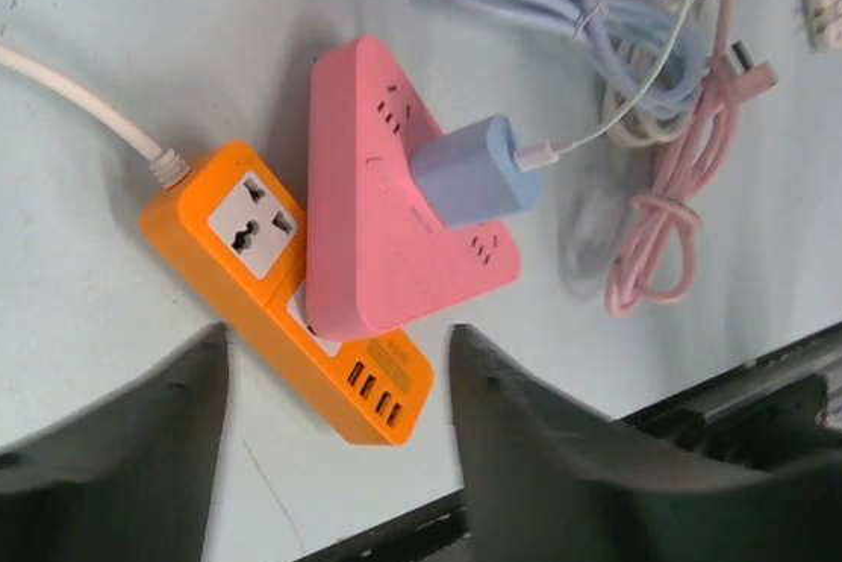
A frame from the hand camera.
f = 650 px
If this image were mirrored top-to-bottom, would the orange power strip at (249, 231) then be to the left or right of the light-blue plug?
left
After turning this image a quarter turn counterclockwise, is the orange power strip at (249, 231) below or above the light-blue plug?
below
